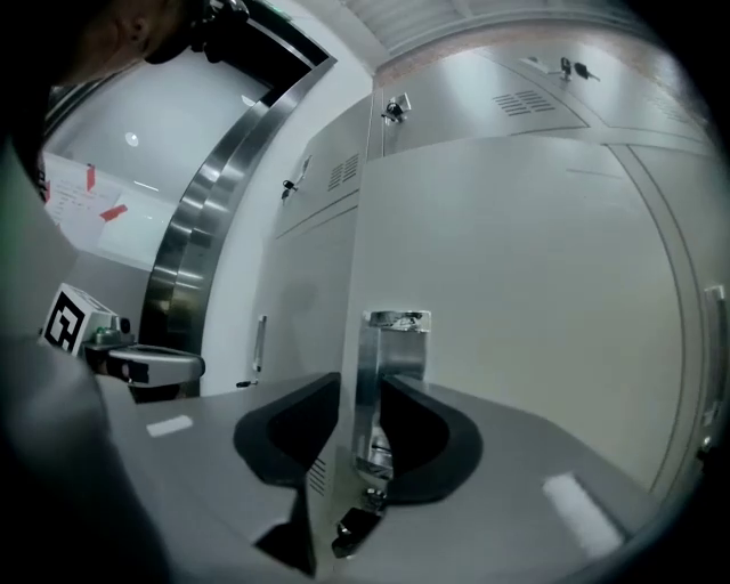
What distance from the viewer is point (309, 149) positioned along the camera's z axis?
440 mm

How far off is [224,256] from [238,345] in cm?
20.3

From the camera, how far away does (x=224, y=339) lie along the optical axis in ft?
0.99

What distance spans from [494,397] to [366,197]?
24.3cm

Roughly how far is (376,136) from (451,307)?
307 millimetres

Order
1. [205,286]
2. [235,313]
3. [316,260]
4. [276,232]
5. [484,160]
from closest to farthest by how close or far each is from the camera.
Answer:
1. [484,160]
2. [316,260]
3. [205,286]
4. [235,313]
5. [276,232]

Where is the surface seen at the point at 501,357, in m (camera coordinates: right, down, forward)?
(0.087, 0.044, 0.089)

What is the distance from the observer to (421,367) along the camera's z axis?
0.12 metres

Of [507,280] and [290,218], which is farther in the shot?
[290,218]

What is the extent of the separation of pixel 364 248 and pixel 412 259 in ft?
0.20

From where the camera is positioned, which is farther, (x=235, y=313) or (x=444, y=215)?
(x=235, y=313)

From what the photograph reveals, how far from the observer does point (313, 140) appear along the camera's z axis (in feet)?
1.49

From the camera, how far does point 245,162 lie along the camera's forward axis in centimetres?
34.1

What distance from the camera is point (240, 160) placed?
32.9 cm

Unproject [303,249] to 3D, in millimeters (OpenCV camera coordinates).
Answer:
(-102, -67, 273)

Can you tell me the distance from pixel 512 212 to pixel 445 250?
0.06 meters

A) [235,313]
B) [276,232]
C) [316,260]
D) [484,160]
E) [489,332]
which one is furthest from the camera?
[276,232]

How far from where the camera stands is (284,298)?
27.2 centimetres

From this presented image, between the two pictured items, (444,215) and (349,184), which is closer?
(444,215)

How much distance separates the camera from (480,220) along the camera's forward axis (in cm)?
11.8

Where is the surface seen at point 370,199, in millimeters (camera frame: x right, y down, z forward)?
(6, -114, 203)

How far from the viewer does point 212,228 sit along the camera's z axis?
28.8cm

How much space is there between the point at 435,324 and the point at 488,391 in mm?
63
